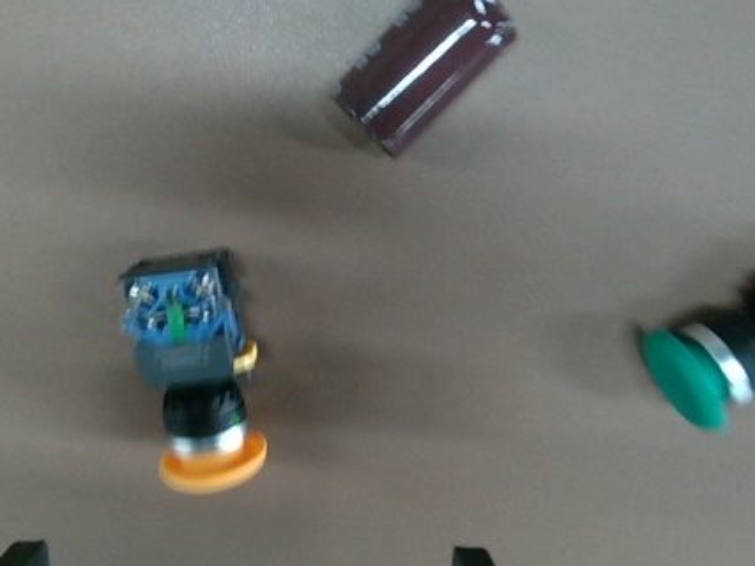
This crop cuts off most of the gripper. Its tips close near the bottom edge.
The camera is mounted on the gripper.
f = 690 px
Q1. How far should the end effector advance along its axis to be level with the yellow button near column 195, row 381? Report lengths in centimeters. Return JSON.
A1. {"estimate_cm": 7.2}

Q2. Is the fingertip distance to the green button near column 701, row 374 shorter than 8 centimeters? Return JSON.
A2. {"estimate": false}

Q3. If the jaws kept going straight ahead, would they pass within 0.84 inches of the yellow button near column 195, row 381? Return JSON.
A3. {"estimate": false}

